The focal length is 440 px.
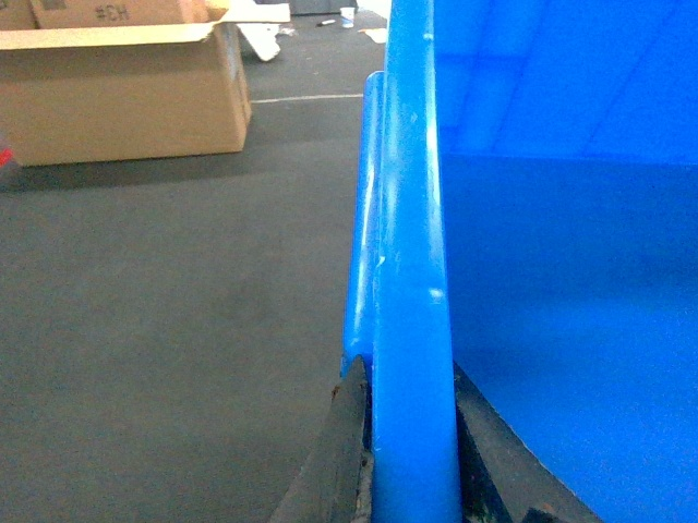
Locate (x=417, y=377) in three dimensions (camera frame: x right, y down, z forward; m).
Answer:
(0.010, 0.019, 0.078)

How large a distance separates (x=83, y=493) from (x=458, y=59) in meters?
0.496

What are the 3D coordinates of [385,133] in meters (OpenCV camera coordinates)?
(0.007, -0.035, 0.114)

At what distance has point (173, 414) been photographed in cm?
42.4

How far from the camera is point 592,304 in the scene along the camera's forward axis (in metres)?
0.264

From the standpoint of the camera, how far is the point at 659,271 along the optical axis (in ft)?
0.900

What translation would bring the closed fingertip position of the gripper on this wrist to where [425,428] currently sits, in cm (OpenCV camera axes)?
(0.2, 0.4, -2.8)

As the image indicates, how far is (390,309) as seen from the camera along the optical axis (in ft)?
0.281

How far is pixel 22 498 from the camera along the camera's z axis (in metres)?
0.415

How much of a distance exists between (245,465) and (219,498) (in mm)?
35

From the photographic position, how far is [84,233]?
2.309 feet

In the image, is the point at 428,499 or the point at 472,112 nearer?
the point at 428,499

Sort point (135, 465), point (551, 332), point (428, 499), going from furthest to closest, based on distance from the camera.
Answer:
point (135, 465), point (551, 332), point (428, 499)

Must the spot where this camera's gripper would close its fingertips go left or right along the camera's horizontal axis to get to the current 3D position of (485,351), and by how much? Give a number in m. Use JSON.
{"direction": "right", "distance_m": 0.063}

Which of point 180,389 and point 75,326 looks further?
point 75,326

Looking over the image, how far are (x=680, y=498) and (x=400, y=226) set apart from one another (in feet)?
0.724

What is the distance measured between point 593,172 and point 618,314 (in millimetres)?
105

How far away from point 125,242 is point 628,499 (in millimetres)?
697

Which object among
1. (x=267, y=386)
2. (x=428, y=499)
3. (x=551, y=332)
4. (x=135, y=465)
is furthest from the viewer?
(x=267, y=386)

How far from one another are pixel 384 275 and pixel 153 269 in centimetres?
62.0

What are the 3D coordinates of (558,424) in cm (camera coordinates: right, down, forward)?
(10.3, 8.0, 22.7)

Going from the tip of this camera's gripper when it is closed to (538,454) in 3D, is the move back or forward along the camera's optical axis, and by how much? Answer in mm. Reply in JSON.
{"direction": "forward", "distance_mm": 118}

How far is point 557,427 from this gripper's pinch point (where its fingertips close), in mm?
167

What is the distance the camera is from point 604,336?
253mm

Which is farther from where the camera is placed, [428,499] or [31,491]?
[31,491]

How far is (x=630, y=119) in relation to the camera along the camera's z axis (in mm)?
277

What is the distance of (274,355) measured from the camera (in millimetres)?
504
